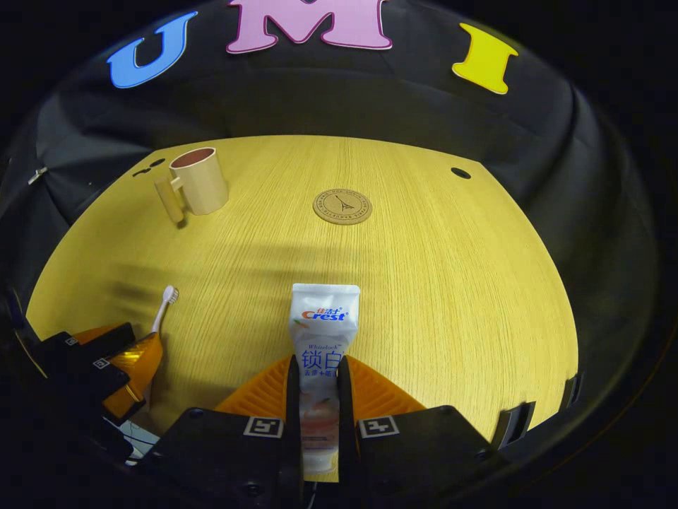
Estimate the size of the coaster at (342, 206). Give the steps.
Physical span ≈ 8.7 cm
Opposite edges: (313, 206), (371, 206)
Apparent span = 371 − 313 = 58 px
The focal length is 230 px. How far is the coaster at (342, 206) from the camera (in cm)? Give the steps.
Depth = focal length × physical span / apparent span = 230 × 8.7 / 58 = 34.5 cm
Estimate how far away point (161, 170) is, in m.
0.47
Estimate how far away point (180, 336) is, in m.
0.20
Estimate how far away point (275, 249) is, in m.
0.28
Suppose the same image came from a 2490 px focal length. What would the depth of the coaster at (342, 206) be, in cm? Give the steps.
Depth = focal length × physical span / apparent span = 2490 × 8.7 / 58 = 373.5 cm
